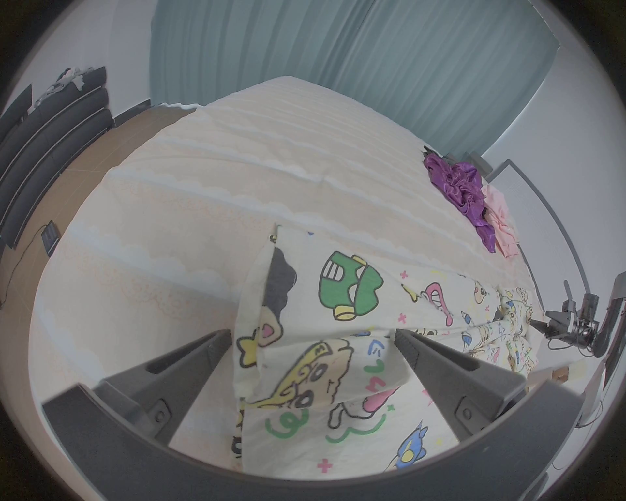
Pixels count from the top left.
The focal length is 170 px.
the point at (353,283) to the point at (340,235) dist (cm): 4.9
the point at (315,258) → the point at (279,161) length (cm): 12.9
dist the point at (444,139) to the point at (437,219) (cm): 170.2
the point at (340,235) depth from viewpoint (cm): 15.1
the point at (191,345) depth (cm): 6.0
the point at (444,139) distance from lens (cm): 115.8
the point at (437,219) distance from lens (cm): 25.7
